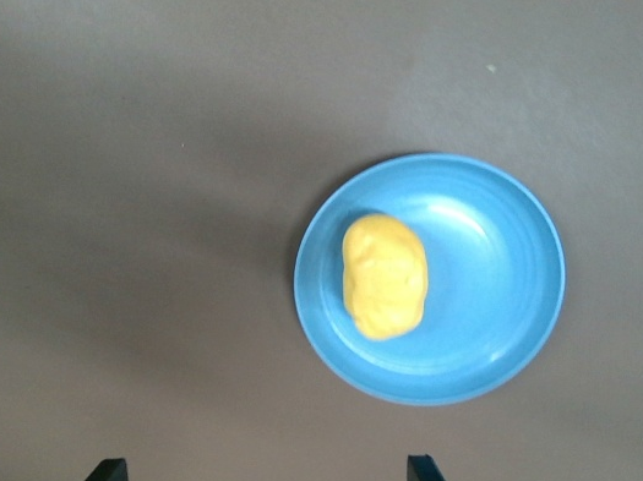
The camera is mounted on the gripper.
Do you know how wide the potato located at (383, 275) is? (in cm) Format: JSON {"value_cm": 5.8}
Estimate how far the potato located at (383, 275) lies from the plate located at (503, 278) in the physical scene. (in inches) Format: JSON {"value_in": 4.0}
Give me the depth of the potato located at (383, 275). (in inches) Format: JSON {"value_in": 12.7}
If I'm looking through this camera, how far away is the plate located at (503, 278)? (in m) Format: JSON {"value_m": 0.356}
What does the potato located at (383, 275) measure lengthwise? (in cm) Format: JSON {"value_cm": 8.8}
